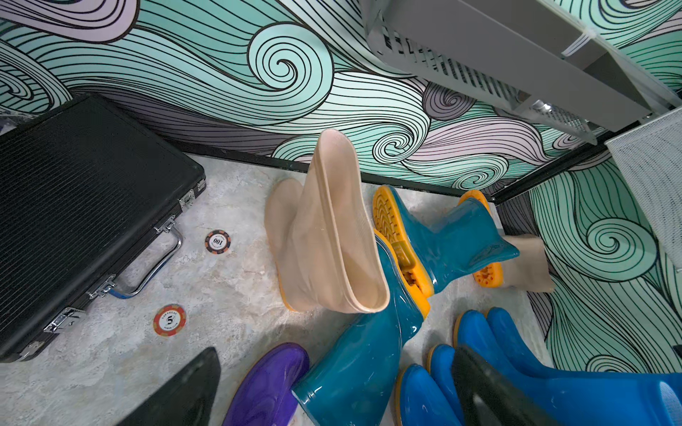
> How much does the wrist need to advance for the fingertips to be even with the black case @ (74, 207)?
8.8 in.
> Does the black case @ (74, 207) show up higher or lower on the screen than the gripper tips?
Higher.
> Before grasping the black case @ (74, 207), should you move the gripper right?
No.
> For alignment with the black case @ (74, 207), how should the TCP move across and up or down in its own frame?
13.5 in left; 1.6 in down.
